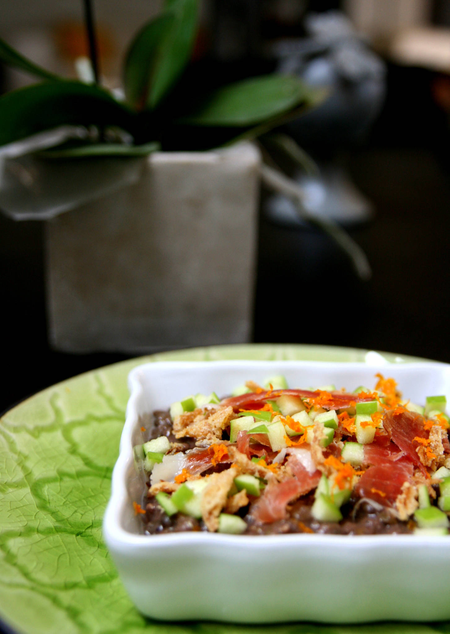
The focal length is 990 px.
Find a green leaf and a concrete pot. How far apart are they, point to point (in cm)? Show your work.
Green leaf: pixel (249, 101), depth ≈ 55.8 cm
Concrete pot: pixel (158, 258), depth ≈ 53.6 cm
Difference across the image ≈ 10.3 cm
Depth difference = 55.8 - 53.6 = 2.2 cm
Straight-line distance = √(difference across the image² + depth difference²) = √(10.3² + 2.2²) = 10.5 cm
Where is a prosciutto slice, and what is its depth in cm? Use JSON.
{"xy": [264, 395], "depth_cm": 41.7}
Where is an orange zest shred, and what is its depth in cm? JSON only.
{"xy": [341, 471], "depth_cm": 36.2}
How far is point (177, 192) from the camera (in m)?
0.53
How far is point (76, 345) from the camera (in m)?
0.54
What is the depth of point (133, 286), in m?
0.54
